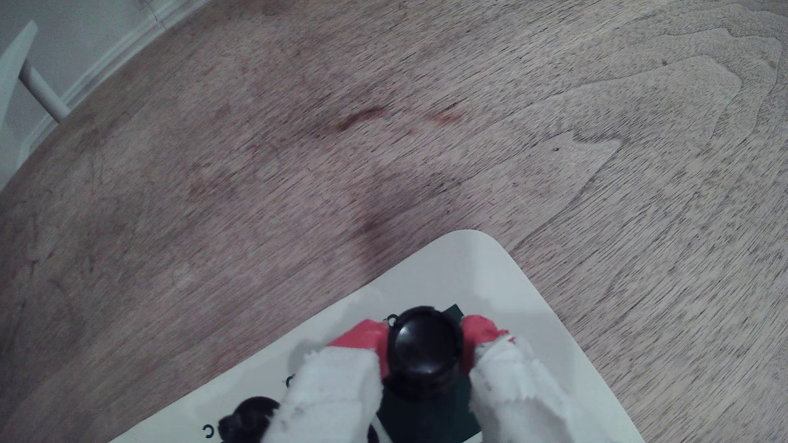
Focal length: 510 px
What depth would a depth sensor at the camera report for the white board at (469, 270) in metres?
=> 0.156
